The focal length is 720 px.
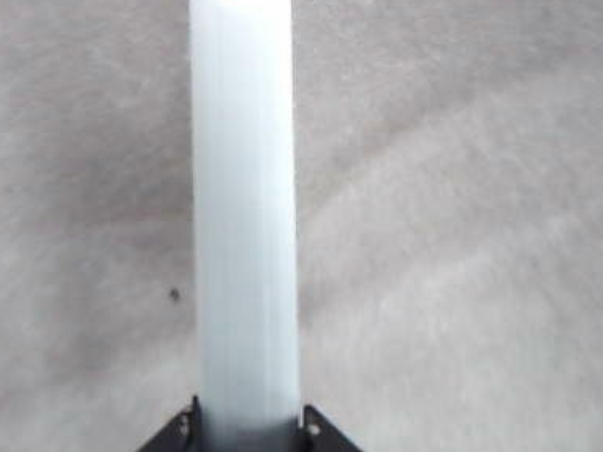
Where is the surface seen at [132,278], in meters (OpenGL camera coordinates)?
(-0.066, -0.021, -0.277)

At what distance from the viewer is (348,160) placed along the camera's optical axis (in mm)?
304

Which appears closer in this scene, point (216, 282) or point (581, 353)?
point (216, 282)

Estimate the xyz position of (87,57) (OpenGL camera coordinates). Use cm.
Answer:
(-8.9, 7.0, -30.2)

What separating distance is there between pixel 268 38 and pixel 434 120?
20.4cm

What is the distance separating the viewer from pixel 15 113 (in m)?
0.291

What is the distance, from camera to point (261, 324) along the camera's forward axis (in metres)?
0.116

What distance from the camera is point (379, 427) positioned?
27.2cm

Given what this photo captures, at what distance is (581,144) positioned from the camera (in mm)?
319

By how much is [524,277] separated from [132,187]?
0.163m

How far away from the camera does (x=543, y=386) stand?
28.5 cm

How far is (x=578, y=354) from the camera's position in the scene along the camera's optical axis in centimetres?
29.1

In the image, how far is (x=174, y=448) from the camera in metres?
0.108

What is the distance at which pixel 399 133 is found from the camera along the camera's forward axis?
31.0 cm

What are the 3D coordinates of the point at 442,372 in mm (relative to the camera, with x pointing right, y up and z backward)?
(55, -57, -282)

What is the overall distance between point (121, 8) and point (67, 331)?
140 mm

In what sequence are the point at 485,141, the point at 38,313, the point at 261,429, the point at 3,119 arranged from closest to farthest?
the point at 261,429, the point at 38,313, the point at 3,119, the point at 485,141

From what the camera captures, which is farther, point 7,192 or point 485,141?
point 485,141

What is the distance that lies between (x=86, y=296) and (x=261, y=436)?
0.575 feet

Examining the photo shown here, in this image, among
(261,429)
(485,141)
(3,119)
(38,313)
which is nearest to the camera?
(261,429)

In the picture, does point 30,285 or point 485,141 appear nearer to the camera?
point 30,285

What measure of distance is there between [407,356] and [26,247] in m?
0.156

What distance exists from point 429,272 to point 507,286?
3.2 cm
